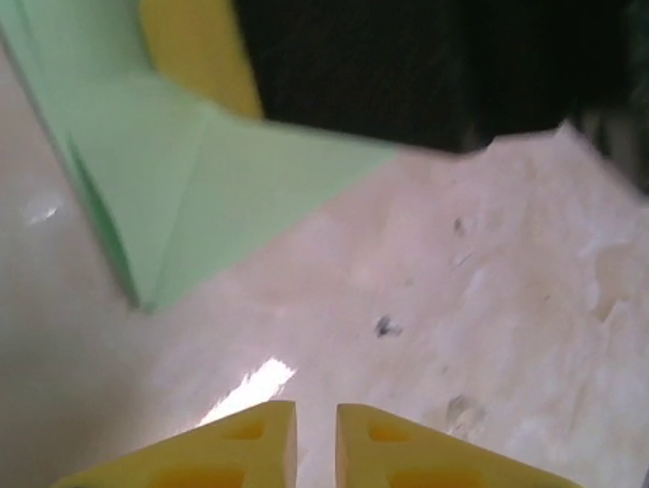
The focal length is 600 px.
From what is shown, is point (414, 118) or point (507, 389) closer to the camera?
point (414, 118)

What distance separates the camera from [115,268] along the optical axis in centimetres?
11.4

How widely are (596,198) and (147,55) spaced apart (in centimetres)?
19.8

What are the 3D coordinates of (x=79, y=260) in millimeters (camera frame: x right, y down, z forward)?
(-46, 3, 109)

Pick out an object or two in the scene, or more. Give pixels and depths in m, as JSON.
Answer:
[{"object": "table", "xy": [474, 284], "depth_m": 0.187}]

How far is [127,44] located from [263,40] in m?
0.05

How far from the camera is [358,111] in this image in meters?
0.08

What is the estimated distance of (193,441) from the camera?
0.08 m

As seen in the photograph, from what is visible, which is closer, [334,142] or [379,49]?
[379,49]

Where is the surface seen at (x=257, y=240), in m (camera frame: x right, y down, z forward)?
(-0.015, -0.001, 0.136)

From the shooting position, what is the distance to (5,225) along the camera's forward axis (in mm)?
101

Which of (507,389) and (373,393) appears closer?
(373,393)

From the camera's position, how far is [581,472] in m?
0.22

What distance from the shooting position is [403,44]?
76mm

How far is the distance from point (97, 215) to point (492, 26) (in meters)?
0.08

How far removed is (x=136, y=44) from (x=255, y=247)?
0.05 m

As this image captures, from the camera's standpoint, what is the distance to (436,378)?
0.564 feet

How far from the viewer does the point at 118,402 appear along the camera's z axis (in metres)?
0.11
